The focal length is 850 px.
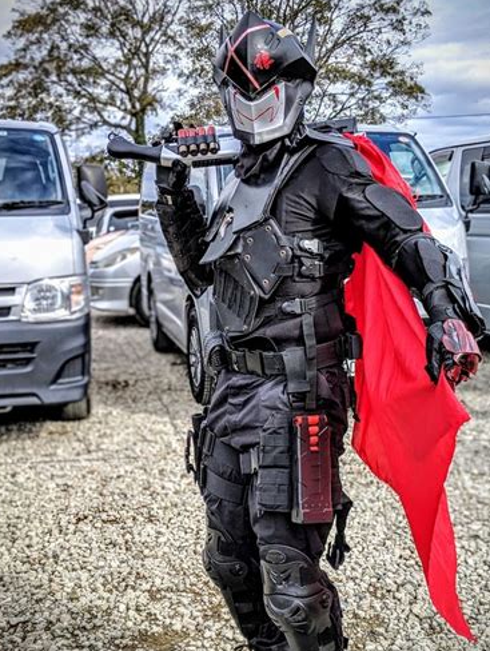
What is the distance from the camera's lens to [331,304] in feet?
8.24

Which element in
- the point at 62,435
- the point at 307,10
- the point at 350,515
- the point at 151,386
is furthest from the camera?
the point at 151,386

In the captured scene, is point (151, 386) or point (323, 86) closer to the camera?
point (323, 86)

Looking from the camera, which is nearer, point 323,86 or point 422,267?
point 422,267

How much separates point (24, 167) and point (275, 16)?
142 inches

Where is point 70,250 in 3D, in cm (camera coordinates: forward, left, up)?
(577, 118, 51)

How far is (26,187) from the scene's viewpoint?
19.8 ft

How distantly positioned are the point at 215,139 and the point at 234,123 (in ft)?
0.24

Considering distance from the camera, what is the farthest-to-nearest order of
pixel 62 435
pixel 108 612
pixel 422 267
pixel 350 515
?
pixel 62 435, pixel 350 515, pixel 108 612, pixel 422 267

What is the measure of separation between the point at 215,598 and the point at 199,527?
2.47 feet

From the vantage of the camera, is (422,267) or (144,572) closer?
(422,267)

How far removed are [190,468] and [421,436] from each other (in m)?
0.75

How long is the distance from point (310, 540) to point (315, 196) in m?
1.00

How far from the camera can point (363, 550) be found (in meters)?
4.00

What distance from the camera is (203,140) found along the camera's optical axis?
99.4 inches

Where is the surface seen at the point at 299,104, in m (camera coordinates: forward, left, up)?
(2.48, -0.16, 0.64)

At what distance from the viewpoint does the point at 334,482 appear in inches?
101

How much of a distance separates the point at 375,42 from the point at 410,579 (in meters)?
2.23

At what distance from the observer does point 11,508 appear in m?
4.65

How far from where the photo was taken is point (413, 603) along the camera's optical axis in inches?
137

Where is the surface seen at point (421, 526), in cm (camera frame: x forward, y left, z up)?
(259, -54, -62)

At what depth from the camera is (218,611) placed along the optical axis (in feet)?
11.4

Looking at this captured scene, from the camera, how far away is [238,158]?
261 cm
